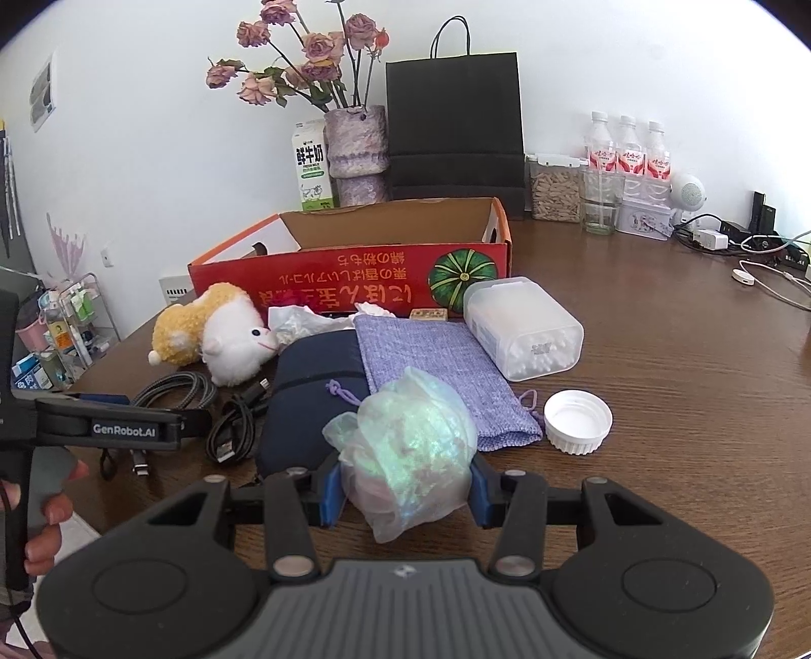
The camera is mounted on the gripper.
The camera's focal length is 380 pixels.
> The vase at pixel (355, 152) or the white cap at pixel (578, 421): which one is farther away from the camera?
The vase lies farther out.
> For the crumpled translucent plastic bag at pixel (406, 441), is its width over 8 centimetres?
No
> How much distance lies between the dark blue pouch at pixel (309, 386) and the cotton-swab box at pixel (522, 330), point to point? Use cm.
14.0 centimetres
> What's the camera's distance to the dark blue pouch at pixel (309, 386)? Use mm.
Roughly 223 millimetres.
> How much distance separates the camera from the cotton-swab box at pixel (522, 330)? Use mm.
Somewhere near 238 millimetres.
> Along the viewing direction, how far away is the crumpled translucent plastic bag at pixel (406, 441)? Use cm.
Depth: 11.6 centimetres.
